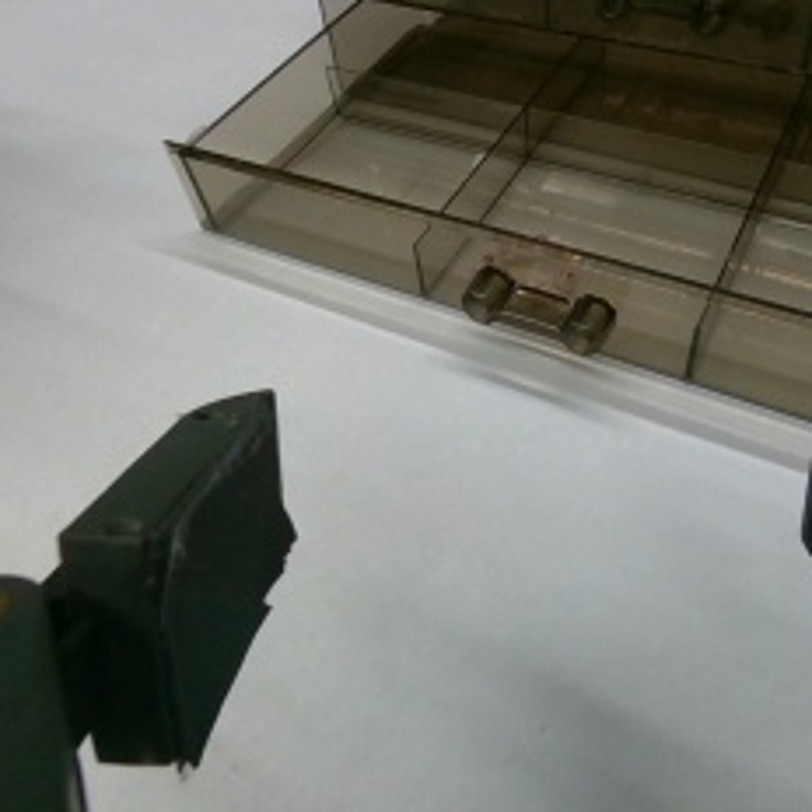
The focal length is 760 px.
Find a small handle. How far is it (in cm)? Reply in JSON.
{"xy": [579, 320], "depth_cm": 16.8}
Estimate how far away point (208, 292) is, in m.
0.211
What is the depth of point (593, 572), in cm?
14.9
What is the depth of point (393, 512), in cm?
16.1
